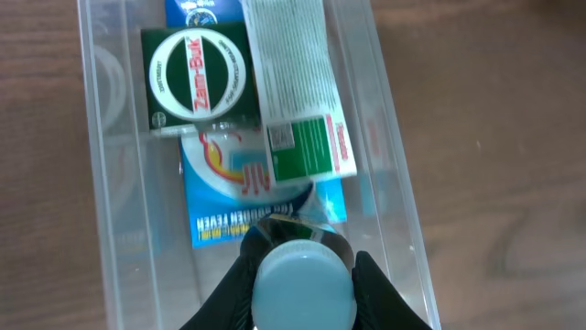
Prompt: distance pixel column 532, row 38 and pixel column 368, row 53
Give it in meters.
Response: ~0.157 metres

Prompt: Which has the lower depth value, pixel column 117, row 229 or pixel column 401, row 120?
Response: Pixel column 117, row 229

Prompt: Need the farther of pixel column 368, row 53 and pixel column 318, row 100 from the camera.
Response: Pixel column 368, row 53

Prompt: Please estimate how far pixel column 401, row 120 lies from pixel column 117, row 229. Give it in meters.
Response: ~0.231 metres

